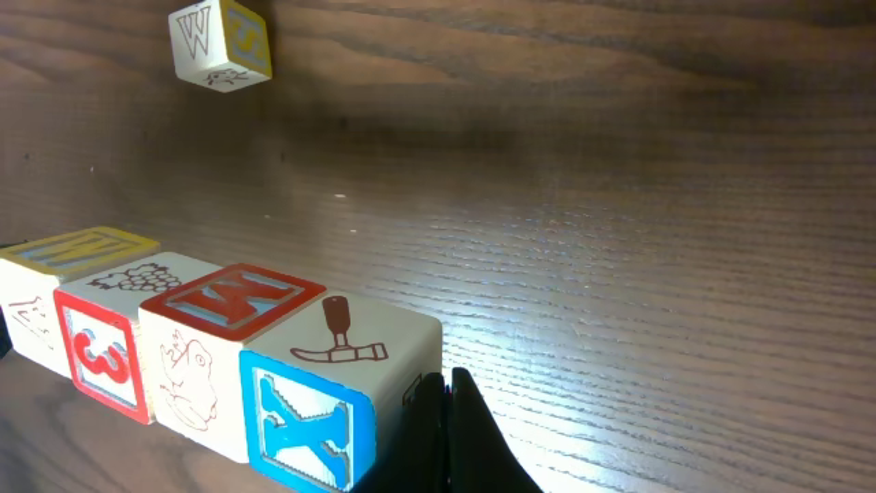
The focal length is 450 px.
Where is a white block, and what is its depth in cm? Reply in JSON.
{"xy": [216, 29], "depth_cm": 18.9}
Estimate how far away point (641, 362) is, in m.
0.172
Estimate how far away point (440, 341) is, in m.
0.098
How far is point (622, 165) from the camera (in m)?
0.169
